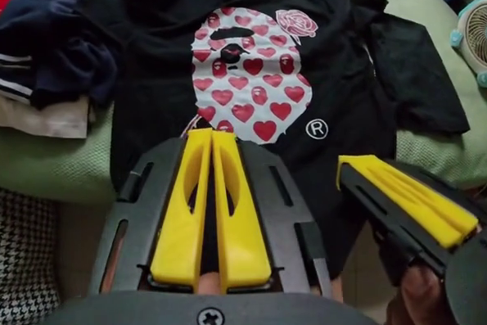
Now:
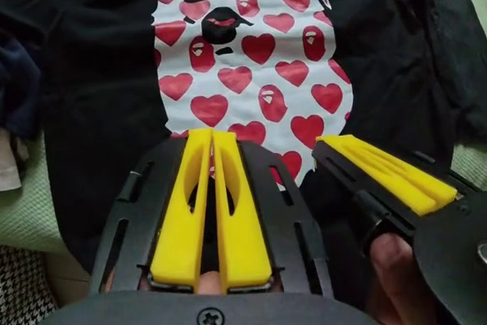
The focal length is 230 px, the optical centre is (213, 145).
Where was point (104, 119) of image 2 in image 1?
[157, 99]
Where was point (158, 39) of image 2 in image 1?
[194, 58]
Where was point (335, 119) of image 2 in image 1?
[299, 105]
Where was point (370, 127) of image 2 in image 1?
[323, 112]
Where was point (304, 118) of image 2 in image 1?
[278, 103]
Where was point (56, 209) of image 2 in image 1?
[111, 156]
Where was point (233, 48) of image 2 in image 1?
[238, 66]
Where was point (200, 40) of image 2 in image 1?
[219, 60]
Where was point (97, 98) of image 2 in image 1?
[154, 87]
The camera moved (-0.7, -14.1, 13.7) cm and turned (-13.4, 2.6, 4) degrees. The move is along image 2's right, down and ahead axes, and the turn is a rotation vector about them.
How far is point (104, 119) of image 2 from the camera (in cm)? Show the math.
Match in image 1: (157, 99)
Lens distortion: too large to triangulate
Estimated depth ≈ 24.2 cm
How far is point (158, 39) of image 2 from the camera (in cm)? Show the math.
Match in image 1: (194, 58)
Lens distortion: too large to triangulate
Estimated depth ≈ 24.3 cm
